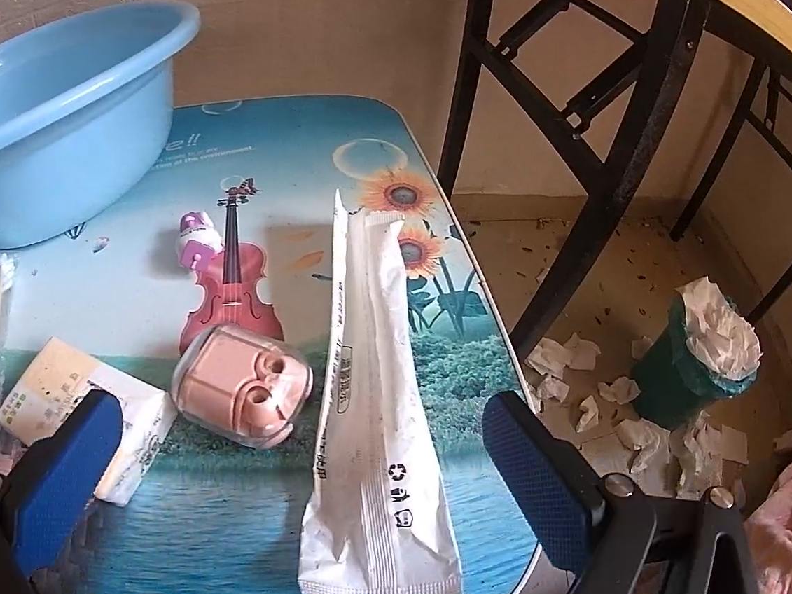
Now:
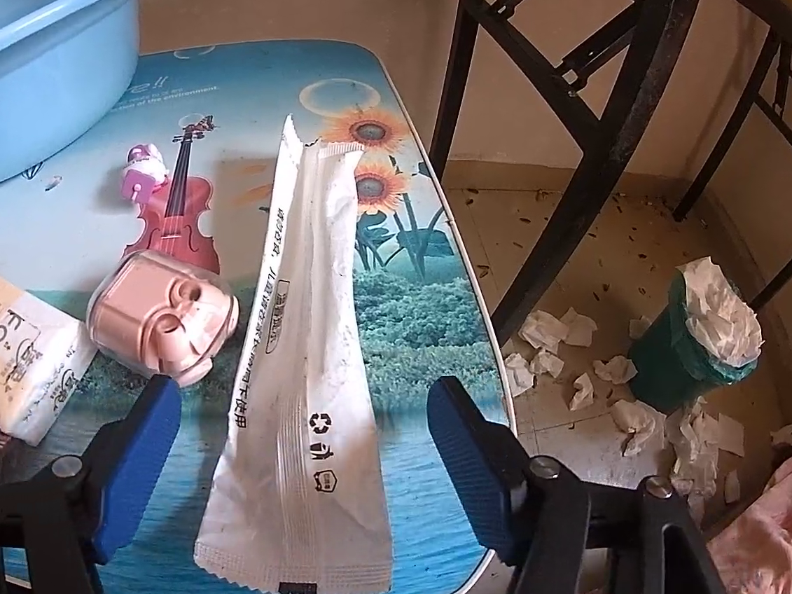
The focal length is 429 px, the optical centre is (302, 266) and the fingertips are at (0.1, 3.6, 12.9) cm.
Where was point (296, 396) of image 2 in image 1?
[375, 450]
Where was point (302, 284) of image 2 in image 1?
[368, 351]
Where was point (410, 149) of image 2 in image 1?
[440, 213]
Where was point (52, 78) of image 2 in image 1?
[98, 143]
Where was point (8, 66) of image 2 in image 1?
[57, 133]
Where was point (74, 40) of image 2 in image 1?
[120, 106]
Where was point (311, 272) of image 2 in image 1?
[376, 340]
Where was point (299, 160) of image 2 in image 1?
[346, 229]
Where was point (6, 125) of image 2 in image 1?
[53, 189]
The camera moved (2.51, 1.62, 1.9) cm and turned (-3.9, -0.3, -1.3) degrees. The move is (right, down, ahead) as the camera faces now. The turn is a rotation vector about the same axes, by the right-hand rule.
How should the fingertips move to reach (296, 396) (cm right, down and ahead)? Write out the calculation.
Match in image 1: (375, 450)
Lens distortion: too large to triangulate
Depth ≈ 11.5 cm
Right of the camera = (x - centre x) × depth / focal length = (296 - 302) × 11.5 / 429 = -0.2 cm
Down from the camera = (y - centre y) × depth / focal length = (396 - 266) × 11.5 / 429 = 3.5 cm
From the fingertips = (right, down, depth) - fingertips = (-0.2, 3.5, 11.5) - (0.1, 3.6, 12.9) = (-0.3, -0.1, -1.4) cm
Between the fingers? yes
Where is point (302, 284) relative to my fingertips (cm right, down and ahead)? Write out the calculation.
Match in image 1: (368, 351)
Lens distortion: small
With the camera's turn undone = (368, 351) rotated by (3.9, 0.3, 1.3) degrees = (368, 323)
Shift in x = 368 - 302 = 66 px
Pixels from centre = 368 - 302 = 66 px
Depth = (focal length × move right - pixels from centre × move ahead) / shift = (429 × 2.51 - 66 × 1.9) / 66 = (1076.79 - 125.4) / 66 = 951.39 / 66 = 14.4 cm
Right of the camera = (x - centre x) × depth / focal length = (302 - 302) × 14.4 / 429 = 0.0 cm
Down from the camera = (y - centre y) × depth / focal length = (284 - 266) × 14.4 / 429 = 0.6 cm
From the fingertips = (right, down, depth) - fingertips = (0.0, 0.6, 14.4) - (0.1, 3.6, 12.9) = (-0.1, -3.0, 1.5) cm
Between the fingers? no
